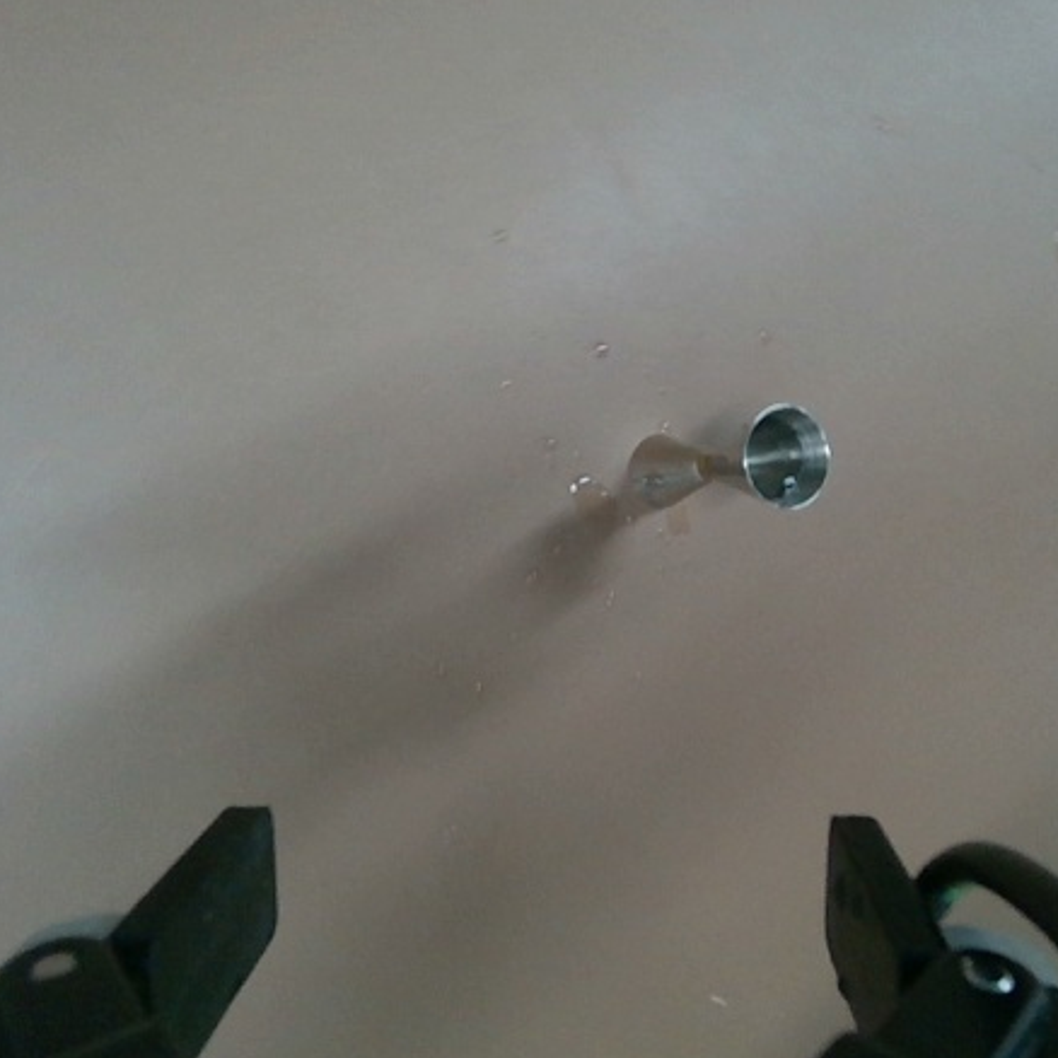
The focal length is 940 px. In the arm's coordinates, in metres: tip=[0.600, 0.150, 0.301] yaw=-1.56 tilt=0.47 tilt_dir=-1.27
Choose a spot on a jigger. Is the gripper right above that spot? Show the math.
Jigger: pixel (779, 462)
Spot straight below the gripper: (302, 669)
Offset right in the image: about 0.201 m
Offset up in the image: about 0.094 m
Image right, in the arm's axes = (cos(yaw), sin(yaw)) = (cos(-1.56), sin(-1.56)) = (0.011, -1.000)
Image up, in the arm's axes = (-sin(yaw), cos(yaw)) = (1.000, 0.011)
Move = offset right * image right + offset up * image up = 0.201 * (0.011, -1.000) + 0.094 * (1.000, 0.011) = (0.096, -0.200) m
New position = tip + move = (0.600, 0.150) + (0.096, -0.200) = (0.696, -0.050) m
Length of the move = sqrt(0.096^2 + (-0.200)^2) = 0.222 m
Lined up (within 0.02 m)? 0.222 >= 0.02, so no
